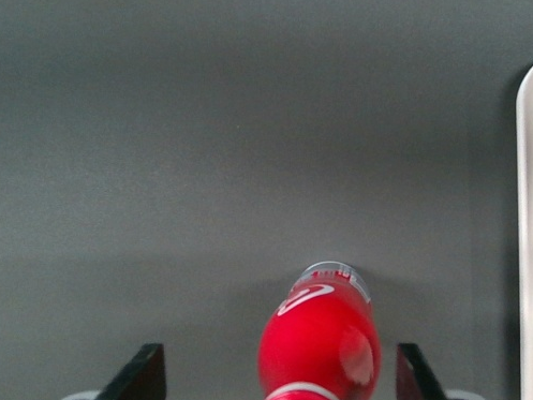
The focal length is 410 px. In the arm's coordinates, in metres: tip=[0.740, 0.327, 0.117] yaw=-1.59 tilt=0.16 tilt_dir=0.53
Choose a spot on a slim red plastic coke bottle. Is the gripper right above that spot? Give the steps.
Slim red plastic coke bottle: pixel (321, 352)
Spot straight below the gripper: (276, 352)
Offset right in the picture: about 0.017 m
Offset up in the picture: about 0.003 m
Picture right, in the arm's axes = (cos(yaw), sin(yaw)) = (cos(-1.59), sin(-1.59)) = (-0.019, -1.000)
Picture up, in the arm's axes = (-sin(yaw), cos(yaw)) = (1.000, -0.019)
Move = offset right * picture right + offset up * picture up = 0.017 * (-0.019, -1.000) + 0.003 * (1.000, -0.019) = (0.003, -0.017) m
New position = tip + move = (0.740, 0.327) + (0.003, -0.017) = (0.743, 0.310) m
Distance to move = sqrt(0.003^2 + (-0.017)^2) = 0.017 m
Lined up (within 0.02 m)? 0.017 < 0.02, so yes
